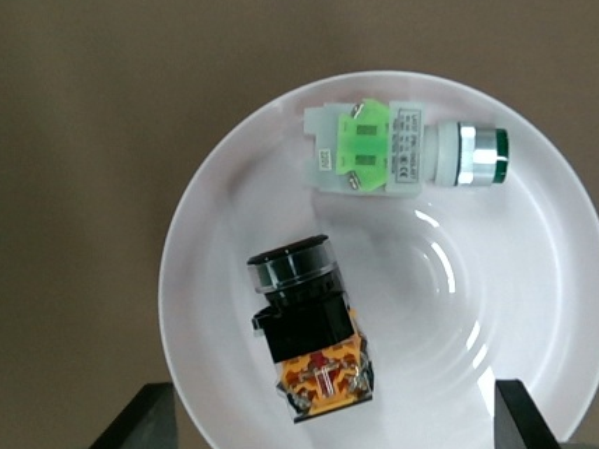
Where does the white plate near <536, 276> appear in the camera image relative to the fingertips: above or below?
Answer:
above
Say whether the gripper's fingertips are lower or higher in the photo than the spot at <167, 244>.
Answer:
lower
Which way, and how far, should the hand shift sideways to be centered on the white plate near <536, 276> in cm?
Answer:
8.3 to the right
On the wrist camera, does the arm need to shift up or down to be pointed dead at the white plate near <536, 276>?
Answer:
up
